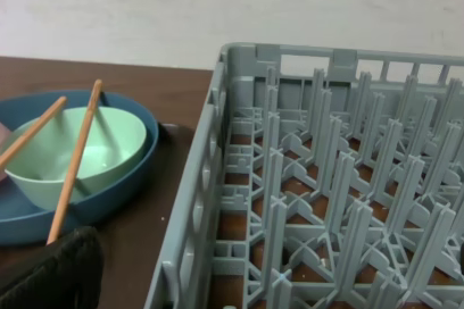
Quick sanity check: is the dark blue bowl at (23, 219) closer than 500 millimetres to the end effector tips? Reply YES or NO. YES
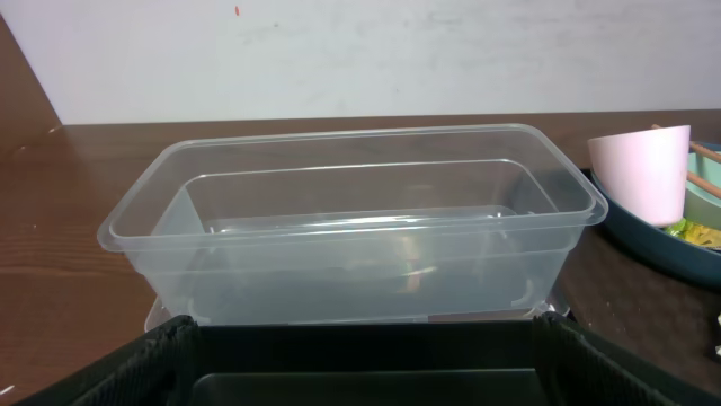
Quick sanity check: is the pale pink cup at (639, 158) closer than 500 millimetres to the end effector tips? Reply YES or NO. YES
